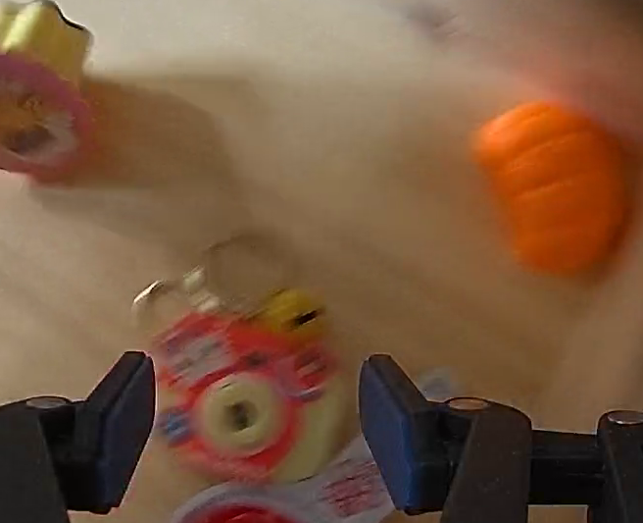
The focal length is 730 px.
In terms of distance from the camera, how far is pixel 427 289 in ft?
0.728

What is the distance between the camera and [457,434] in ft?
0.319

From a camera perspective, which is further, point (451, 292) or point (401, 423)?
point (451, 292)

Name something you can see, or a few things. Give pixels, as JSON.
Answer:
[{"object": "pink toy", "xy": [24, 116]}]

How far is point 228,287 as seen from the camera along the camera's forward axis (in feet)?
0.724

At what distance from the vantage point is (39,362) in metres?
0.213

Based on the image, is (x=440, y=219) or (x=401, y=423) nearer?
(x=401, y=423)

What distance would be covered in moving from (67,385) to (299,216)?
3.52 inches

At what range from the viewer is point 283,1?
242 mm

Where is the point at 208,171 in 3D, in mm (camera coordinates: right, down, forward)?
(-36, -29, 230)

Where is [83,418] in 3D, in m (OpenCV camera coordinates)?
(-0.033, 0.022, 0.095)

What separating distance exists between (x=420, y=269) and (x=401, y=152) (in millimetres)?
38

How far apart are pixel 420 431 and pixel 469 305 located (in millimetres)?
127

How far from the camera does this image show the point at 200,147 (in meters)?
0.232

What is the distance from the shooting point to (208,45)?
23.9 centimetres

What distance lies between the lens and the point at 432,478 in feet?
0.314

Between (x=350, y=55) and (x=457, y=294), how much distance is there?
0.087 metres
